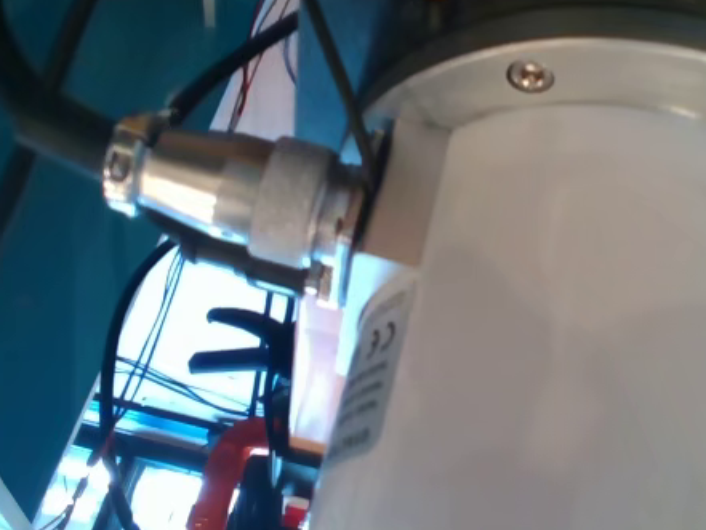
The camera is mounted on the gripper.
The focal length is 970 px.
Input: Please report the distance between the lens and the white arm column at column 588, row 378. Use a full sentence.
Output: The white arm column at column 588, row 378 is at a depth of 0.144 m.
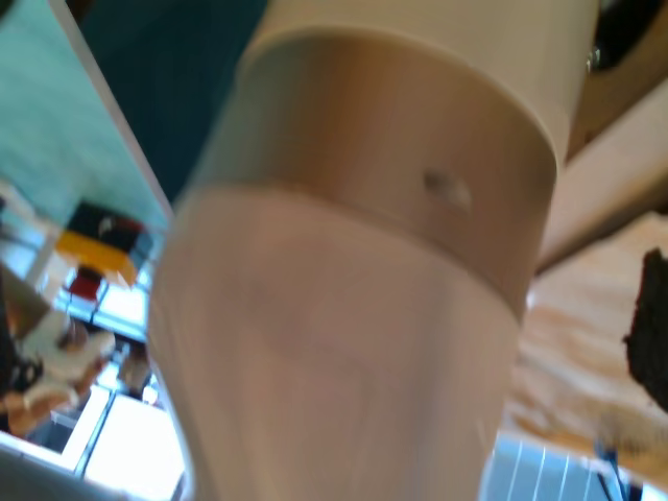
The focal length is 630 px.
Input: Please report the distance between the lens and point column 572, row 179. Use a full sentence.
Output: Point column 572, row 179 is at a depth of 0.281 m.
